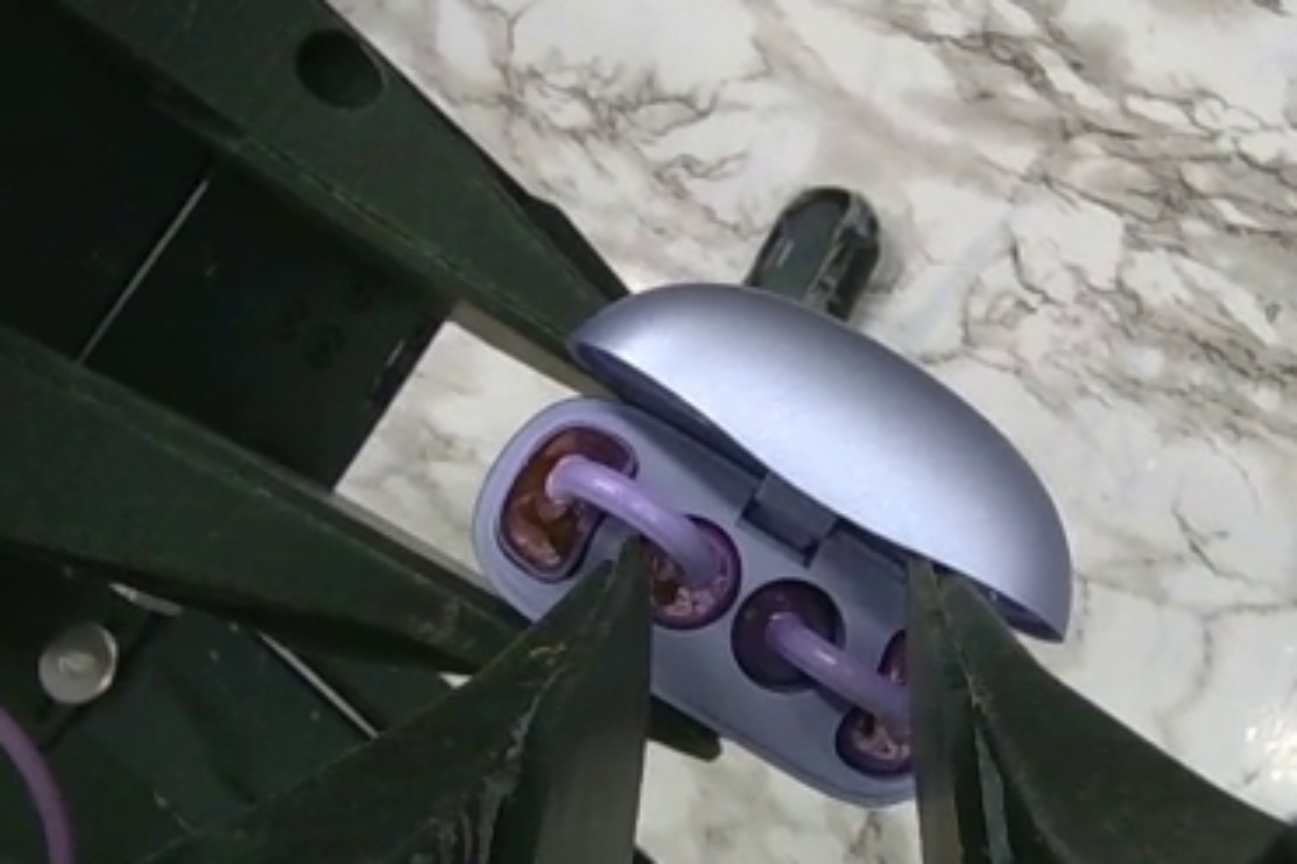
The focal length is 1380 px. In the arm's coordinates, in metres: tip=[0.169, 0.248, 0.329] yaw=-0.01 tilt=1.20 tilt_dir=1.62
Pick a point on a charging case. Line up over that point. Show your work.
Charging case: at (826, 459)
Spot straight below the gripper: (782, 602)
Error right in the image ≈ 0.008 m
Error up in the image ≈ 0.010 m
Image right, in the arm's axes = (cos(yaw), sin(yaw)) = (cos(-0.01), sin(-0.01)) = (1.000, -0.010)
Image up, in the arm's axes = (-sin(yaw), cos(yaw)) = (0.010, 1.000)
Move = error right × image right + error up × image up = 0.008 × (1.000, -0.010) + 0.010 × (0.010, 1.000) = (0.008, 0.010) m
Target = tip + move = (0.169, 0.248) + (0.008, 0.010) = (0.177, 0.258) m
Length of the move = √(0.008² + 0.010²) = 0.013 m
Lined up to begin with (within 0.02 m)? 0.013 < 0.02, so yes
